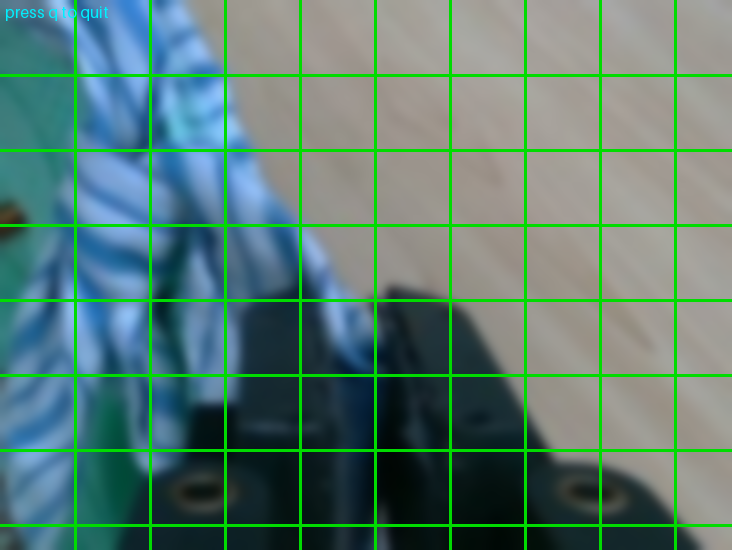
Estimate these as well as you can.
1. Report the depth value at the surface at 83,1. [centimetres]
~12.5 centimetres
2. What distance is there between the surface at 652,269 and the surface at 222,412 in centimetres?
~23.4 centimetres
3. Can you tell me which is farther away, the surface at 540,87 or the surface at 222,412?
The surface at 540,87
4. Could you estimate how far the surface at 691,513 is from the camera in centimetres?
~24.3 centimetres
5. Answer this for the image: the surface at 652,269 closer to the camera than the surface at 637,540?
Nope
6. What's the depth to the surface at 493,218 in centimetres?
~27.8 centimetres
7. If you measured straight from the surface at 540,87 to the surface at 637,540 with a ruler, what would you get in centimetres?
~27.5 centimetres
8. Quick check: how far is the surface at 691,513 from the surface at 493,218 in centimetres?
~10.4 centimetres
